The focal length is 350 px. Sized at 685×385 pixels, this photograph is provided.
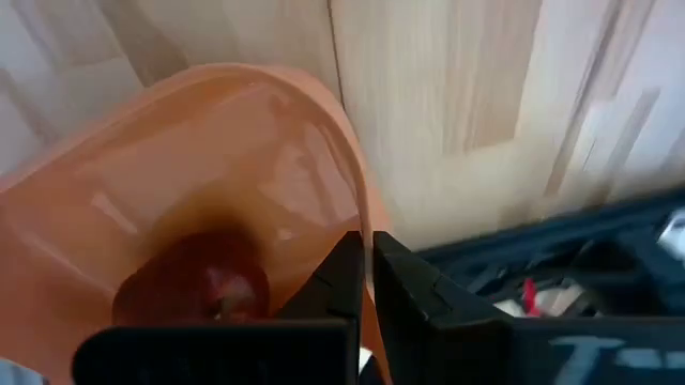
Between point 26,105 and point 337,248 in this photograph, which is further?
point 26,105

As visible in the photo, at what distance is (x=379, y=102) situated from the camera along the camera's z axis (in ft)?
0.595

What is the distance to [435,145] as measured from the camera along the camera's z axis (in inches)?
8.01

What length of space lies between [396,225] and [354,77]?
115 millimetres

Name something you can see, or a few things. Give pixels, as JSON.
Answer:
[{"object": "red apple", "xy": [194, 282]}]

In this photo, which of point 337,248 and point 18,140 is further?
point 18,140

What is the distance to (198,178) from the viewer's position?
0.538 feet

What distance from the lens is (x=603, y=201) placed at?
0.861ft

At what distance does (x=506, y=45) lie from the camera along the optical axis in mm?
168

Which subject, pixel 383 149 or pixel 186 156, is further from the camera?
pixel 383 149

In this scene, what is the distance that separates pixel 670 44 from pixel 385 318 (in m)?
0.215

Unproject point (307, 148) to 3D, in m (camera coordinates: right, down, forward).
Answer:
(-0.016, -0.021, 0.164)

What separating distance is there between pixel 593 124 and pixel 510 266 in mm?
123

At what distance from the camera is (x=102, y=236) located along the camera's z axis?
0.166 meters

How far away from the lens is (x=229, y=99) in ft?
0.498

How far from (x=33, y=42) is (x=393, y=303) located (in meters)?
0.176

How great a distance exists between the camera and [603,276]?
10.20 inches

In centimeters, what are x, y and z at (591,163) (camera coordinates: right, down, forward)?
(16.9, -2.0, 23.1)
